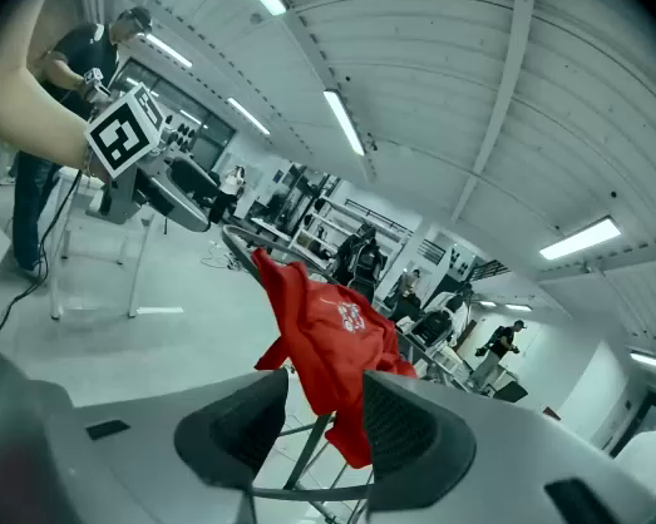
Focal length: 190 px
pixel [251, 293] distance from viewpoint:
2228 mm
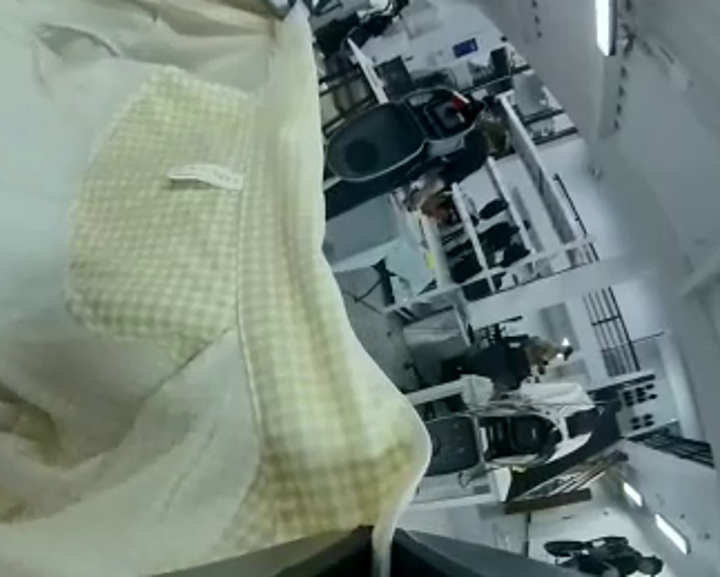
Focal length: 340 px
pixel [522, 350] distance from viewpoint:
2899 mm
